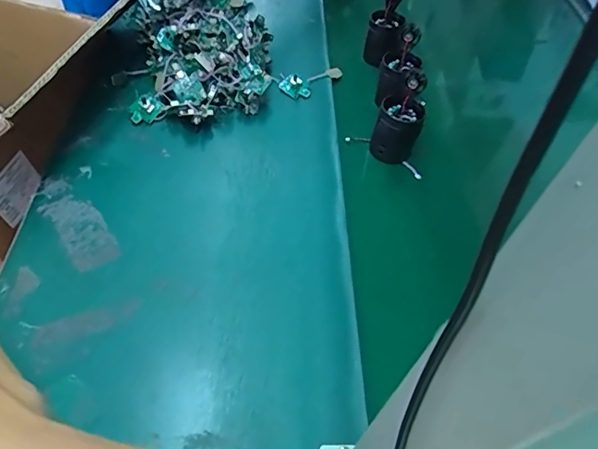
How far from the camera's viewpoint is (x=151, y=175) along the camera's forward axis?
1.787ft

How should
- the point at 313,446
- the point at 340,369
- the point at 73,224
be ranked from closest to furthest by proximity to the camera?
1. the point at 313,446
2. the point at 340,369
3. the point at 73,224

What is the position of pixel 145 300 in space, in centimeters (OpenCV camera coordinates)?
(-14.7, 7.3, 44.5)

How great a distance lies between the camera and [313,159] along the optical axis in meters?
0.576

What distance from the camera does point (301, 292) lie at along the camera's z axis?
18.03 inches

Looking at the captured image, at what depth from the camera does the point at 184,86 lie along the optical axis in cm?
60.8

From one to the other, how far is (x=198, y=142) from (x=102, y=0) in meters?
0.429

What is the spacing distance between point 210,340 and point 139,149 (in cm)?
27.2

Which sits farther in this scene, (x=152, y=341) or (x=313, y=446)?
(x=152, y=341)

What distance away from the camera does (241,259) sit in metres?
0.479

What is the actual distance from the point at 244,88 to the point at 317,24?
244 millimetres

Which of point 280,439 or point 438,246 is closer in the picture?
point 280,439

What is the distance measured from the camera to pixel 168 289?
1.499 feet

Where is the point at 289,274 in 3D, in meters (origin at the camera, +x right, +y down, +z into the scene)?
(-0.009, 0.051, 0.468)

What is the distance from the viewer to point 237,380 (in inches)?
15.95

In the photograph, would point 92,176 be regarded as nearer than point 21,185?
Yes

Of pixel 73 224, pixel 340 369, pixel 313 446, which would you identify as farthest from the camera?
pixel 73 224

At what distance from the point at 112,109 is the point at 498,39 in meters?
0.760

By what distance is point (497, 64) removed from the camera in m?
1.028

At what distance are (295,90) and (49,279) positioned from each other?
39.2 centimetres

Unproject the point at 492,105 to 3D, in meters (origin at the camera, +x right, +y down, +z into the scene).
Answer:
(0.538, -0.331, 1.290)

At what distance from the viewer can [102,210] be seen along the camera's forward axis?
504 millimetres

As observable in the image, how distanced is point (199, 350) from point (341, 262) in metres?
0.164
